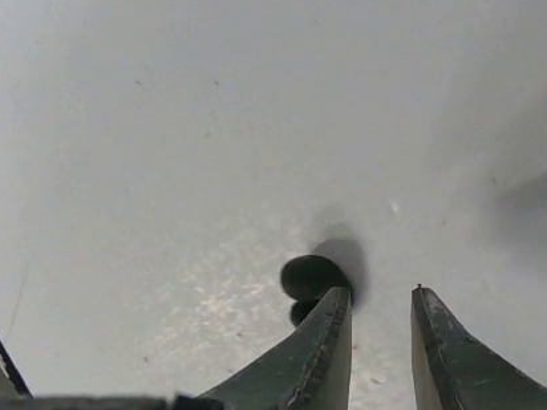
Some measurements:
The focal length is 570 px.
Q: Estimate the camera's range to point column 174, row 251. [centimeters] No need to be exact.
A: 23 cm
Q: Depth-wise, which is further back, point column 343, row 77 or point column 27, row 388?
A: point column 27, row 388
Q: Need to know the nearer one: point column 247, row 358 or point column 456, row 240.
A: point column 456, row 240
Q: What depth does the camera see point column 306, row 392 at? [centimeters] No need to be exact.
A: 8 cm
